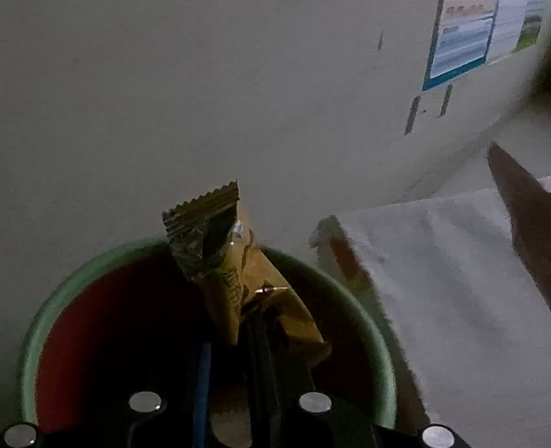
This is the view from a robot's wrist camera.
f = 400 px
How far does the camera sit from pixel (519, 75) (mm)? 1331 mm
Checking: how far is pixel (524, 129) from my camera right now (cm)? 150.7 cm
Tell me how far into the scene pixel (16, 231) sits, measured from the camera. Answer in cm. 31.3 cm
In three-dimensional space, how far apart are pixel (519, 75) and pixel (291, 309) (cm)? 168.9 cm
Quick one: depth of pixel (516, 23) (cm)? 99.6 cm
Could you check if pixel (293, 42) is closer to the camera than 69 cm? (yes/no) yes
